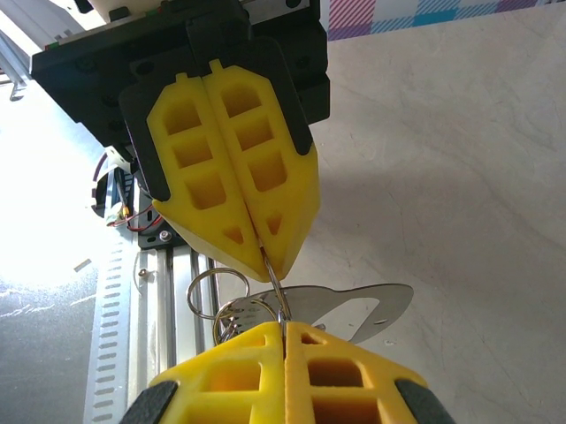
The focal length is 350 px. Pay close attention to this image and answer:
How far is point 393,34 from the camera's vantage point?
0.622 meters

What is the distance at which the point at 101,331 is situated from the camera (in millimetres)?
367

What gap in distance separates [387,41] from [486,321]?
1.607 ft

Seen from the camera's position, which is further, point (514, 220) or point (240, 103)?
point (514, 220)

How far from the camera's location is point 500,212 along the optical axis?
41.5cm

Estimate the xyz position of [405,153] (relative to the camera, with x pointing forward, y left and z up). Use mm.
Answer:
(473, -173, 82)

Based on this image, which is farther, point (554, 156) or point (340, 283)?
point (554, 156)

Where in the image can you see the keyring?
(273, 281)

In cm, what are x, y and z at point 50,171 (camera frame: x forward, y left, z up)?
(49.1, 32.5, 5.9)

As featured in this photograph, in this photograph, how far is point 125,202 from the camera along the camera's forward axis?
17.74 inches

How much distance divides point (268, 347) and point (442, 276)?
0.353 meters

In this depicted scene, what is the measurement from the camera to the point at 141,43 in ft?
0.359

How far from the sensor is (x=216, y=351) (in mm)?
76

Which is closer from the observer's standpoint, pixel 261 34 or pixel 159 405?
pixel 159 405

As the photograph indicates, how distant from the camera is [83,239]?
1.408 feet

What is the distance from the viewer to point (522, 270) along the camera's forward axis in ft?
1.230

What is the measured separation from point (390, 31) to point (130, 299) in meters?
0.614

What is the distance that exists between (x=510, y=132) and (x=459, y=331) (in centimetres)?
30.6
